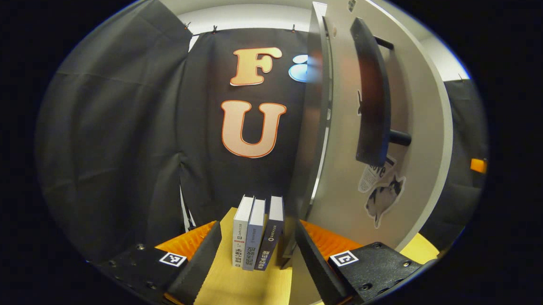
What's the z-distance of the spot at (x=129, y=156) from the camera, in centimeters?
Approximately 41 centimeters.

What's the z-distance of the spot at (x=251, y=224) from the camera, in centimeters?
Approximately 29 centimeters.

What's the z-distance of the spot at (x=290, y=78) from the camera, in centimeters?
Approximately 69 centimeters.

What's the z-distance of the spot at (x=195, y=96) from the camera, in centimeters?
Approximately 71 centimeters.

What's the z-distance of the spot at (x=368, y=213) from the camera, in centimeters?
Approximately 11 centimeters.

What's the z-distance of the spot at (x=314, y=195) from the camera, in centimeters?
Approximately 30 centimeters.

